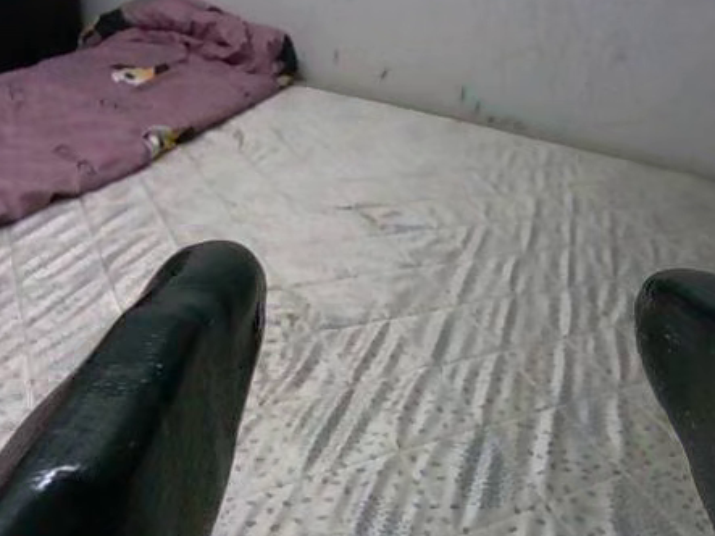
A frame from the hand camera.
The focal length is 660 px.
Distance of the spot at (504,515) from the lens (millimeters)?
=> 567
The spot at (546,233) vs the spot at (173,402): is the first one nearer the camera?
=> No
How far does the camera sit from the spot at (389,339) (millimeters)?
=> 763
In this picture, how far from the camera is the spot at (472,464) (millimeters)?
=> 613
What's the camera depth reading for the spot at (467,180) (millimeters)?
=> 1184
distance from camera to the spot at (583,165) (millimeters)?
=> 1315
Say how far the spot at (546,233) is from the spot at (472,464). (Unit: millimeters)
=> 525
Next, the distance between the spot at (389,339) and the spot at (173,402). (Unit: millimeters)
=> 702
